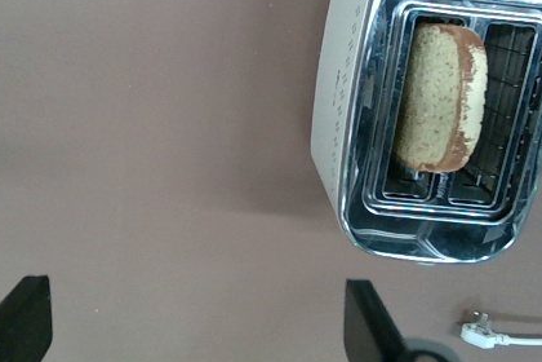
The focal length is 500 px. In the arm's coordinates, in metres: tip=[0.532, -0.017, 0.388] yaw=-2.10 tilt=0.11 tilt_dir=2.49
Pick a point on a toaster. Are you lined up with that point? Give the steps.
Toaster: pixel (364, 87)
Where the gripper would land: (226, 83)
Error right in the image: about 0.104 m
Error up in the image: about 0.027 m
Image right, in the arm's axes = (cos(yaw), sin(yaw)) = (cos(-2.10), sin(-2.10)) = (-0.505, -0.863)
Image up, in the arm's axes = (-sin(yaw), cos(yaw)) = (0.863, -0.505)
Move = error right * image right + error up * image up = 0.104 * (-0.505, -0.863) + 0.027 * (0.863, -0.505) = (-0.029, -0.103) m
New position = tip + move = (0.532, -0.017) + (-0.029, -0.103) = (0.503, -0.120) m
Distance to move = sqrt((-0.029)^2 + (-0.103)^2) = 0.107 m
Lined up (within 0.02 m)? 0.107 >= 0.02, so no
